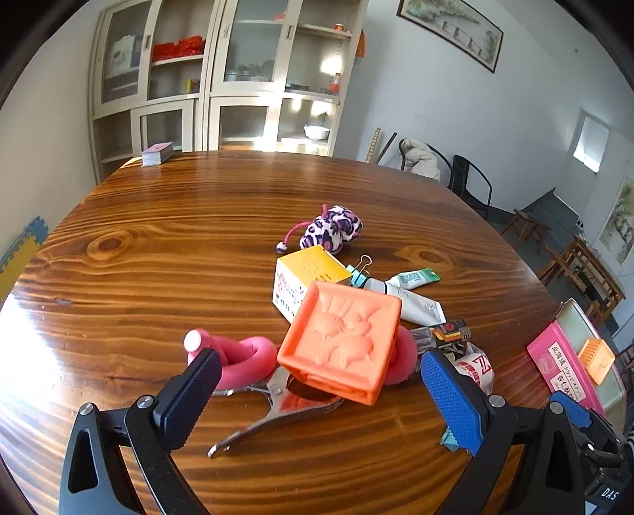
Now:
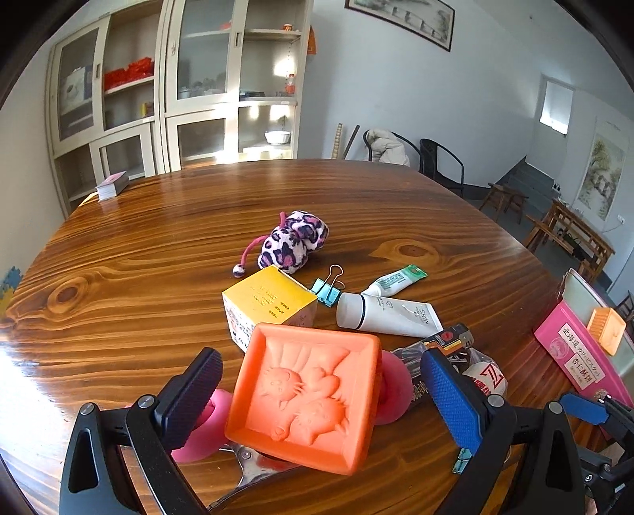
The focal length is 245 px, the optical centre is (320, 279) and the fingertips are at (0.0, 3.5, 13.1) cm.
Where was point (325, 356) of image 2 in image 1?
[363, 307]
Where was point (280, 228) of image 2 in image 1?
[322, 218]
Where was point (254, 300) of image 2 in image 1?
[304, 269]
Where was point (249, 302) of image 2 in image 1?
[299, 269]
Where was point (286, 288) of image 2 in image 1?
[329, 264]
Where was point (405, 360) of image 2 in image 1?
[414, 337]
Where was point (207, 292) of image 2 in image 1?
[250, 260]
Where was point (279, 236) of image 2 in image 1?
[322, 224]
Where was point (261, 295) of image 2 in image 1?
[310, 265]
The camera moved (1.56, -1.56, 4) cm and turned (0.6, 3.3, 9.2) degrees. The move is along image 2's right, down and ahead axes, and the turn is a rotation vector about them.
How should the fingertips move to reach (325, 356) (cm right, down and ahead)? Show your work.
In image 1: (363, 307)
Lens distortion: small
Corrected for the turn = (363, 307) rotated by (-0.6, -3.3, -9.2) degrees = (353, 303)
Shift in y = 303 - 356 = -53 px
Pixels from centre = 303 - 279 = 24 px
Depth = (focal length * move down - pixels from centre * move ahead) / shift = (245 * (-1.56) - 24 * 4) / (-53) = (-382.2 - 96) / (-53) = -478.2 / (-53) = 9.0 cm
Right of the camera ~ 0.2 cm
Down from the camera ~ 3.0 cm
From the fingertips = (right, down, depth) - fingertips = (0.2, 3.0, 9.0) - (0.0, 3.5, 13.1) = (0.2, -0.5, -4.1) cm
Between the fingers? maybe
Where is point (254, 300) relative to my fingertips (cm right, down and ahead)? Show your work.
In image 1: (304, 269)
Lens distortion: small
Corrected for the turn = (304, 269) rotated by (-0.6, -3.3, -9.2) degrees = (289, 275)
Shift in x = 289 - 254 = 35 px
Pixels from centre = 289 - 320 = -31 px
Depth = (focal length * move right - pixels from centre * move ahead) / shift = (245 * 1.56 - (-31) * 4) / 35 = (382.2 - (-124)) / 35 = 506.2 / 35 = 14.5 cm
Right of the camera = (x - centre x) * depth / focal length = (254 - 320) * 14.5 / 245 = -3.9 cm
Down from the camera = (y - centre y) * depth / focal length = (300 - 279) * 14.5 / 245 = 1.2 cm
From the fingertips = (right, down, depth) - fingertips = (-3.9, 1.2, 14.5) - (0.0, 3.5, 13.1) = (-3.9, -2.3, 1.4) cm
Between the fingers? no
